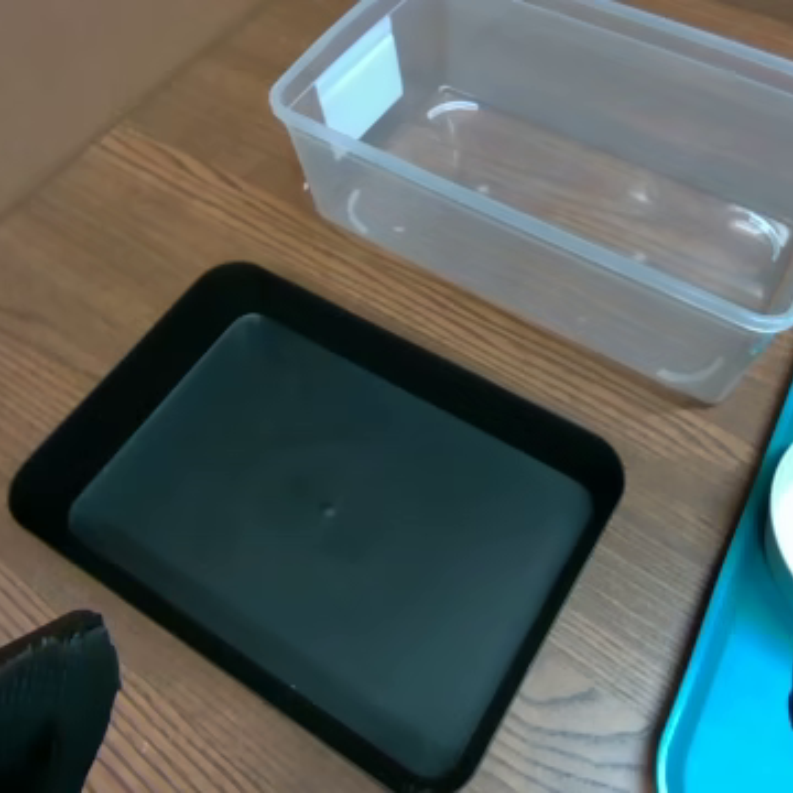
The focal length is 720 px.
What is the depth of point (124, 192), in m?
0.51
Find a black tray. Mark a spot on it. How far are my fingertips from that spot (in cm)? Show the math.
Where the fingertips would meet: pixel (449, 651), depth ≈ 9.5 cm
Black tray: pixel (338, 507), depth ≈ 39.0 cm
Ahead = object depth − fingertip depth = 39.0 − 9.5 = 29.5 cm
Right of the fingertips ≈ -6.4 cm
Down from the fingertips ≈ 2.6 cm
Total distance = √(ahead² + right² + down²) = √(29.5² + (-6.4)² + 2.6²) = 30.3 cm
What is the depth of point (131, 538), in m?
0.39
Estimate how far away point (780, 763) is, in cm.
32.1
